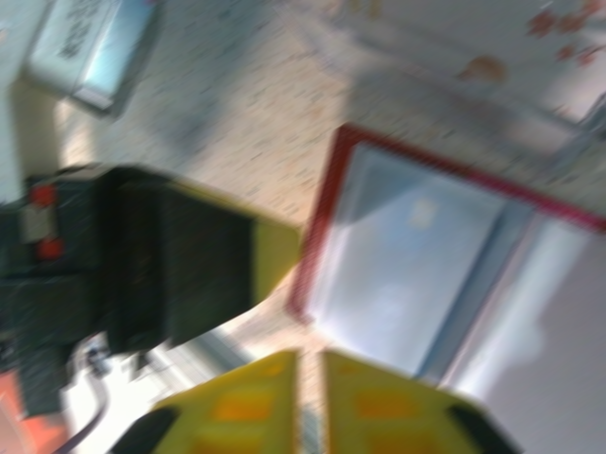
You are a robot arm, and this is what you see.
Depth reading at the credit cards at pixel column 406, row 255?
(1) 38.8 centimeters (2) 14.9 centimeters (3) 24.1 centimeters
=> (2) 14.9 centimeters
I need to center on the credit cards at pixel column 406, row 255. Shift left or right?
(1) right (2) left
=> (1) right
